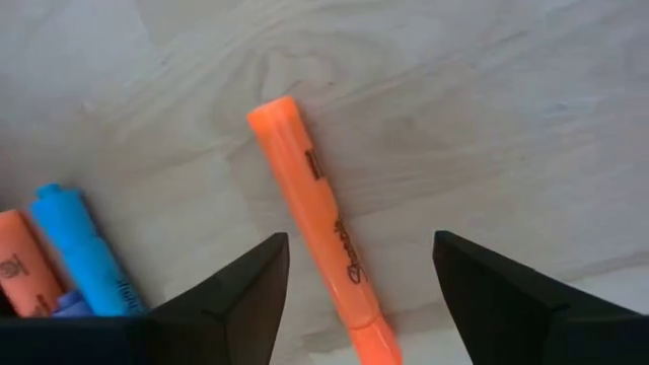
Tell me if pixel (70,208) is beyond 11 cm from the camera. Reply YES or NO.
YES
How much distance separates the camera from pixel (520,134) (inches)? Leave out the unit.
4.5
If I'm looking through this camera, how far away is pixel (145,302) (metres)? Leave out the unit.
0.160
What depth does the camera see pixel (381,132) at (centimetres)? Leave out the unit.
12.2
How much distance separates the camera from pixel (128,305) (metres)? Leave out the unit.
0.153
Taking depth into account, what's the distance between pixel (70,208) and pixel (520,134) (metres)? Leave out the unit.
0.187
